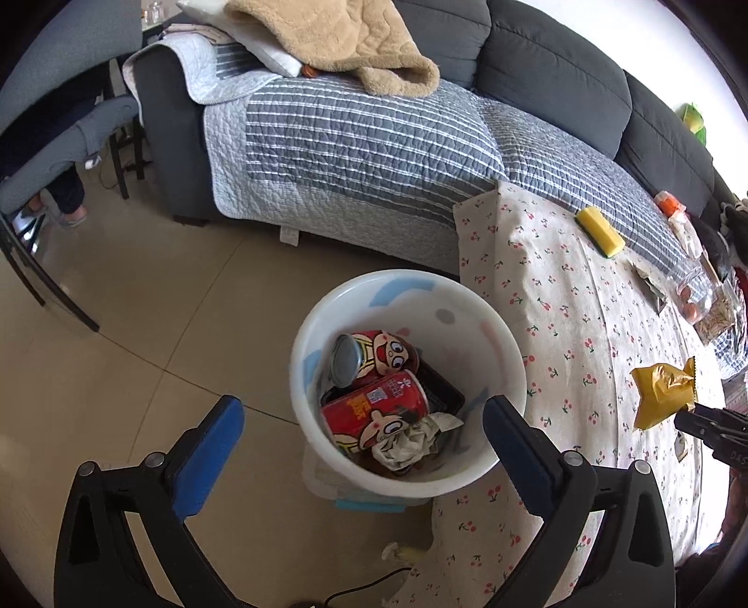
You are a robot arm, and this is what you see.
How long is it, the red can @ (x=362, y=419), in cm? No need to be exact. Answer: about 8 cm
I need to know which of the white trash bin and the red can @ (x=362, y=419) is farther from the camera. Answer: the white trash bin
